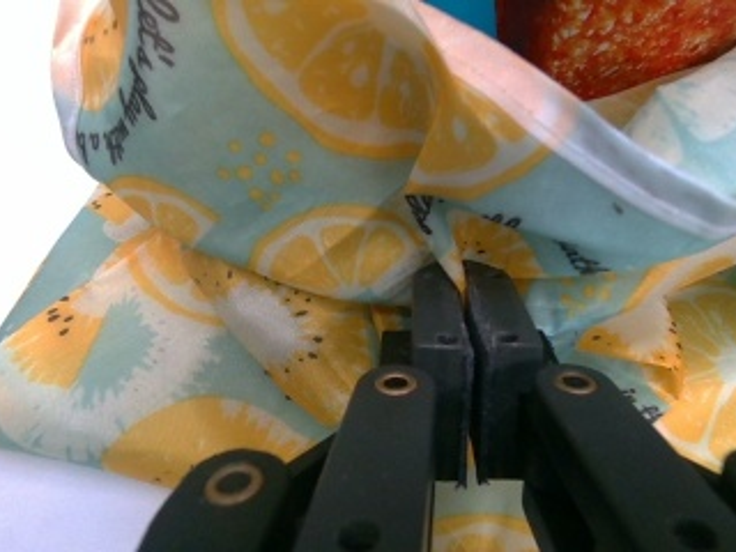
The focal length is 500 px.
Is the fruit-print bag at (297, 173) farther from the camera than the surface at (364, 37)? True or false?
True.
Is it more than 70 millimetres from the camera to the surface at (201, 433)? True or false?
True.
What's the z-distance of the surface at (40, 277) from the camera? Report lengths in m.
0.118 metres.
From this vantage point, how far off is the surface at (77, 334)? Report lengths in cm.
10.8 centimetres.
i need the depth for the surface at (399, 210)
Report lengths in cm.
9.7 centimetres.
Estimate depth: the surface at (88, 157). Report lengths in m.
0.090 metres.
